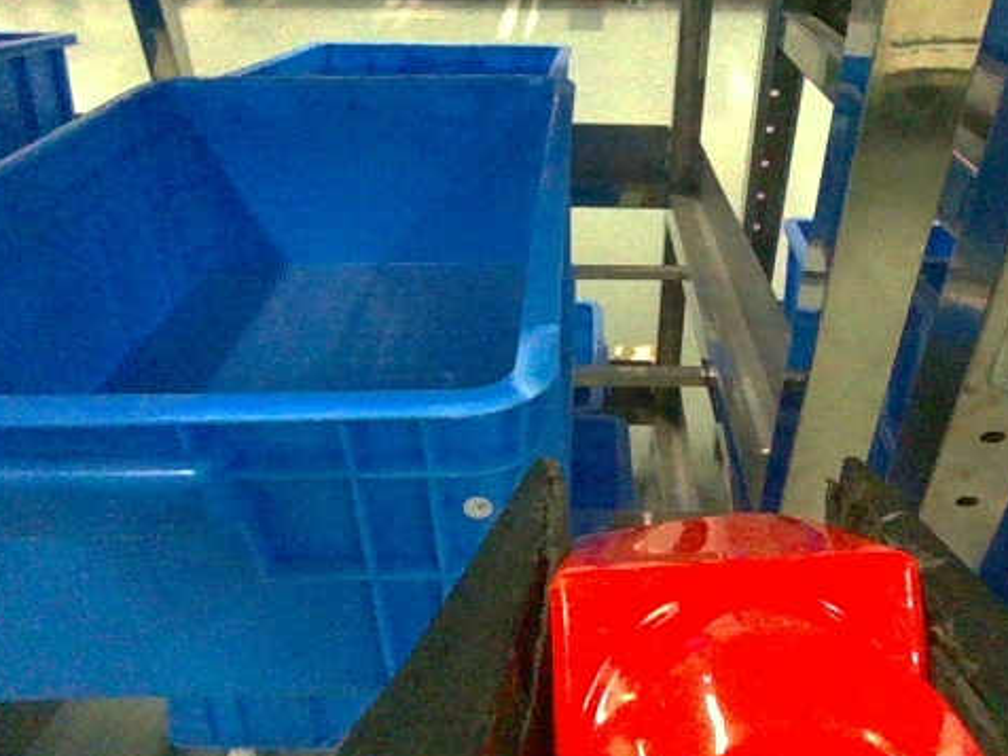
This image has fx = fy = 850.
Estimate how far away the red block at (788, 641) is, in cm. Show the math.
Real size ≈ 3.1 cm
Endpoints: (551, 641), (926, 641)
Apparent size = 926 − 551 = 375 px
Depth = focal length × real size / apparent size = 850 × 3.1 / 375 = 7.0 cm
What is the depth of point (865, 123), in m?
0.295
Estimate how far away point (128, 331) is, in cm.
59.0
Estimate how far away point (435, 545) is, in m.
0.302
